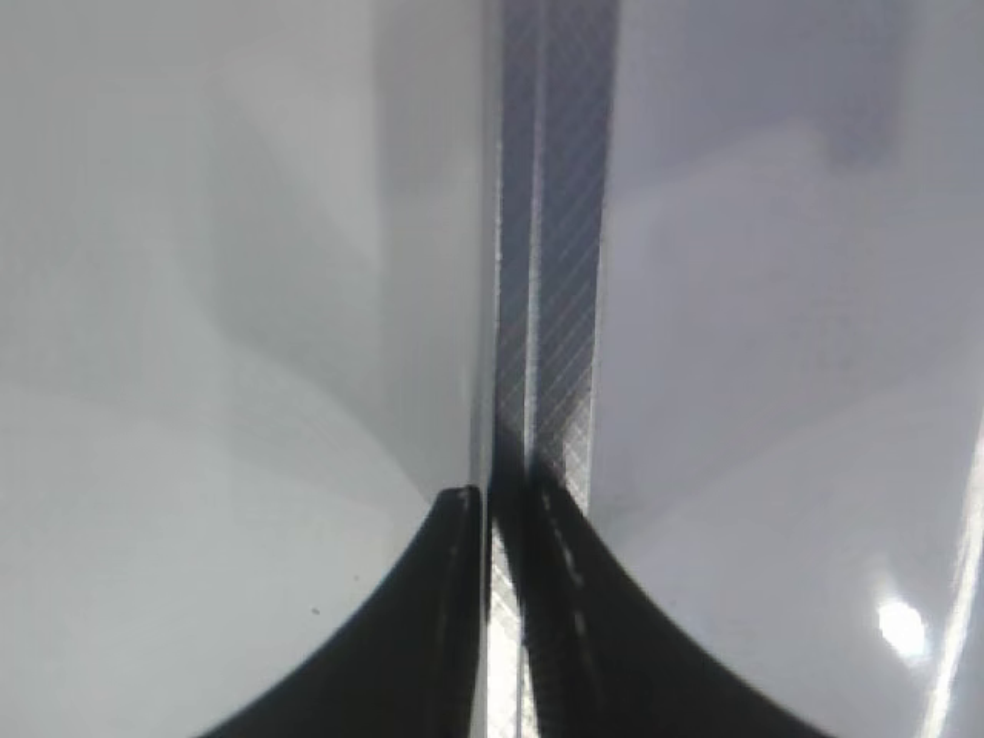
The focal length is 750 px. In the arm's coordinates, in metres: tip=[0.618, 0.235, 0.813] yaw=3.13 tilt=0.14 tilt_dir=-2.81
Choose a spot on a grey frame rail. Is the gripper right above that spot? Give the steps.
Grey frame rail: at (554, 277)
Spot straight below the gripper: (509, 566)
Error right in the picture ≈ 0.005 m
Error up in the picture ≈ 0.047 m
Picture right, in the arm's axes = (cos(yaw), sin(yaw)) = (cos(3.13), sin(3.13)) = (-1.000, 0.012)
Picture up, in the arm's axes = (-sin(yaw), cos(yaw)) = (-0.012, -1.000)
Move = error right * picture right + error up * picture up = 0.005 * (-1.000, 0.012) + 0.047 * (-0.012, -1.000) = (-0.006, -0.047) m
Goal = tip + move = (0.618, 0.235) + (-0.006, -0.047) = (0.612, 0.188) m
Length of the move = sqrt((-0.006)^2 + (-0.047)^2) = 0.047 m
Lined up (within 0.02 m)? 0.047 >= 0.02, so no
